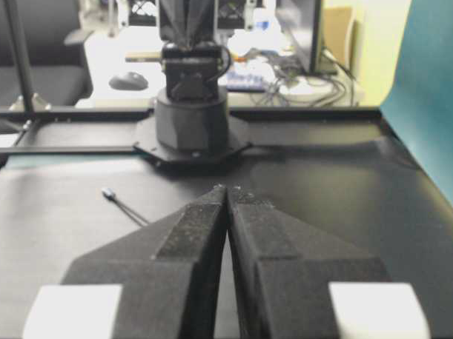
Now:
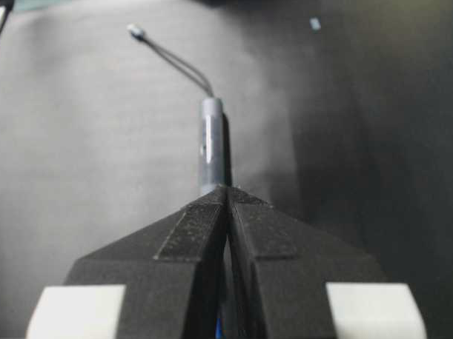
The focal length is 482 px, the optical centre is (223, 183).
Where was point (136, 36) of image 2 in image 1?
[107, 197]
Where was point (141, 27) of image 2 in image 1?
[113, 190]
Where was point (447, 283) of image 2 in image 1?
out of view
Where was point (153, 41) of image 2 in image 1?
[120, 201]
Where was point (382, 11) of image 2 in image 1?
[300, 197]
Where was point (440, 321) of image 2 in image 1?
out of view
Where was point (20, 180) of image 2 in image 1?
out of view
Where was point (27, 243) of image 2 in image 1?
out of view
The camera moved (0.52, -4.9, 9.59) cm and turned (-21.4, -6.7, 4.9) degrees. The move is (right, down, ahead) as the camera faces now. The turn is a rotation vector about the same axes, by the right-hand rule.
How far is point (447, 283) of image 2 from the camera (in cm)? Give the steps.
Same point in image 1: out of view, so can't triangulate
Depth ≈ 33.5 cm
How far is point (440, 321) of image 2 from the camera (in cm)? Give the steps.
Same point in image 1: out of view, so can't triangulate
Depth ≈ 32.0 cm
